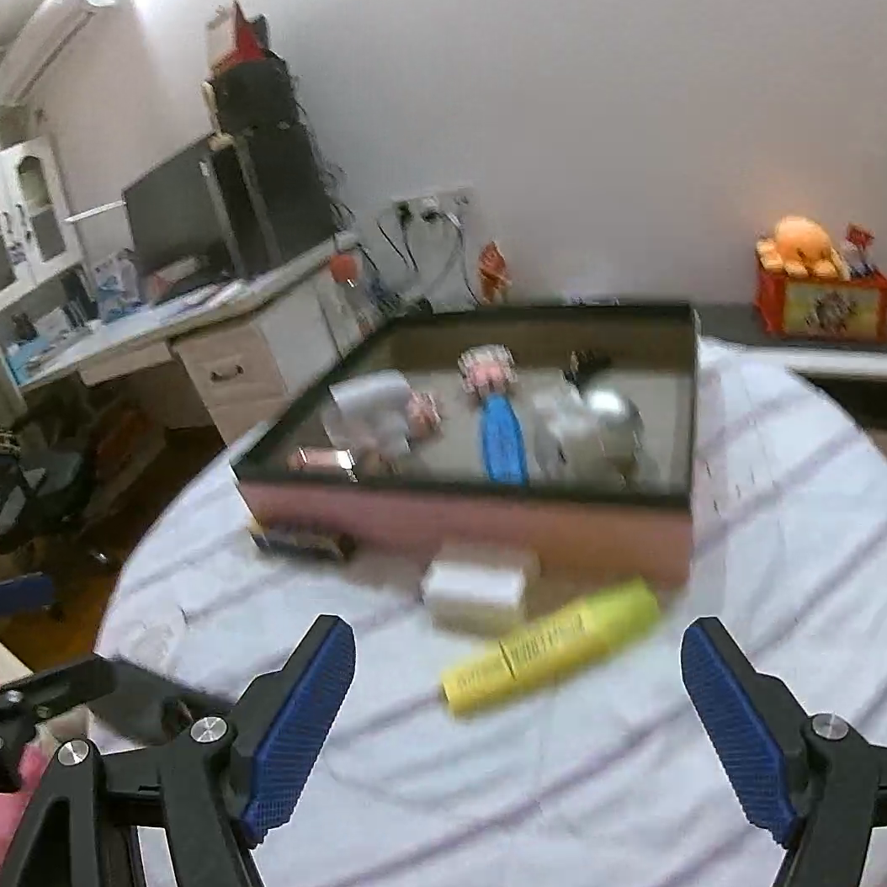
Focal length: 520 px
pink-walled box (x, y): (x=491, y=520)
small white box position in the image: (x=478, y=587)
